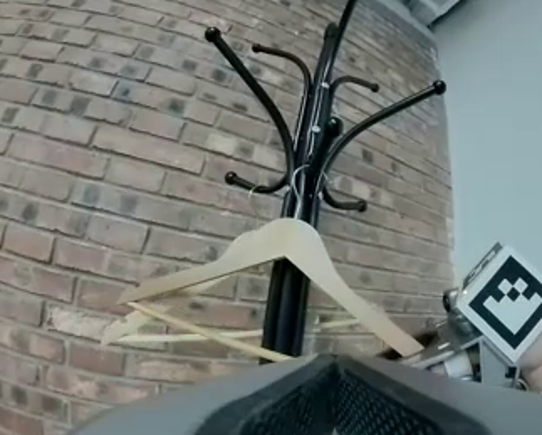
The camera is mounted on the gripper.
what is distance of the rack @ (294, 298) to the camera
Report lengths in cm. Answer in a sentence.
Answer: The rack @ (294, 298) is at a depth of 29.5 cm.
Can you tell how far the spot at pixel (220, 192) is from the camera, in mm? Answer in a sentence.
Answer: Relative to the camera, the spot at pixel (220, 192) sits at a depth of 523 mm.
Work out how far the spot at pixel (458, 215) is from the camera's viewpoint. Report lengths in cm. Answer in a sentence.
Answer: Along the camera's viewing axis, the spot at pixel (458, 215) is 72.9 cm out.
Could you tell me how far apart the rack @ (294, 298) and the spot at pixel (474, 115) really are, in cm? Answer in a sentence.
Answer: The actual distance between the rack @ (294, 298) and the spot at pixel (474, 115) is close to 98.1 cm.
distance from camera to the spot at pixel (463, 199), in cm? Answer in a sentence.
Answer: Looking through the camera, the spot at pixel (463, 199) is about 72.3 cm away.
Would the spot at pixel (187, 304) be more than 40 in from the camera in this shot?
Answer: no
